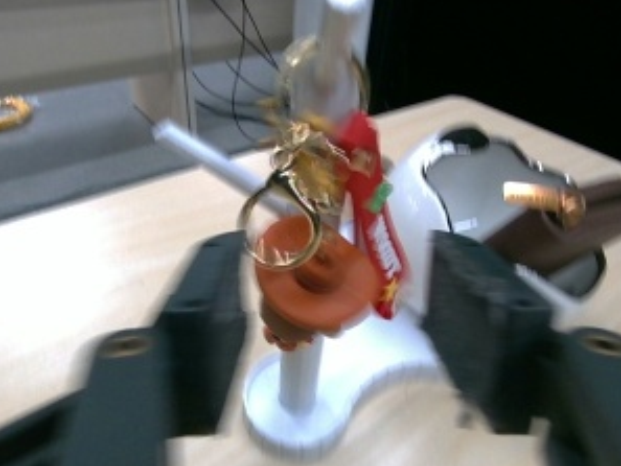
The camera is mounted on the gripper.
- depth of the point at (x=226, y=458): 225mm.
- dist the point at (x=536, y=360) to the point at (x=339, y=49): 69mm.
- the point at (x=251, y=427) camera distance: 231mm.
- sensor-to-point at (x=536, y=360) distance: 75mm.
